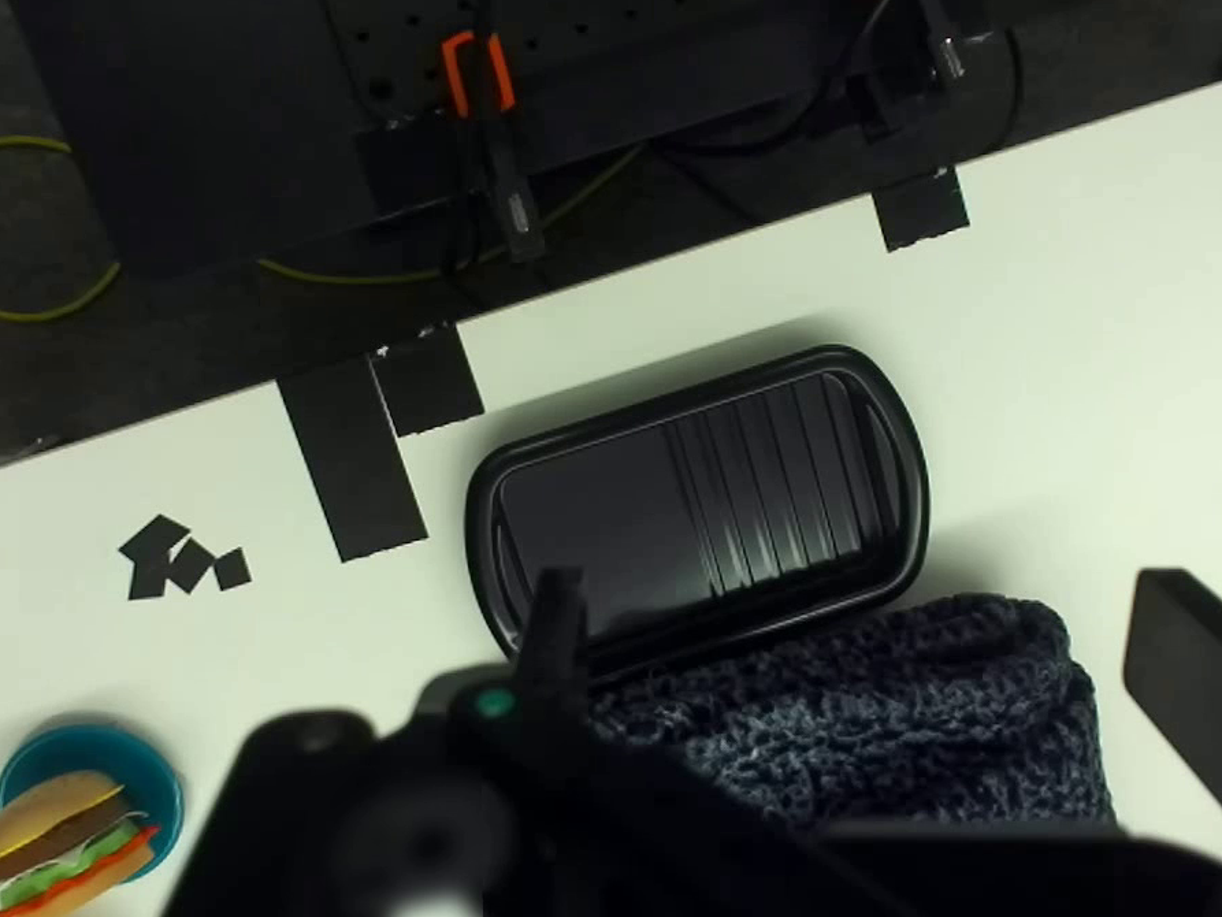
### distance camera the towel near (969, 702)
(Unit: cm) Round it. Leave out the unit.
52

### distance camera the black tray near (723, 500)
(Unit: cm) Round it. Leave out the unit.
58

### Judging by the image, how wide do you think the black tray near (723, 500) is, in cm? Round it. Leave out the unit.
15

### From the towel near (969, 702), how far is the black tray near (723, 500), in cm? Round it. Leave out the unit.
17

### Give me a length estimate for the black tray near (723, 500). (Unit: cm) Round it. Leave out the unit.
27

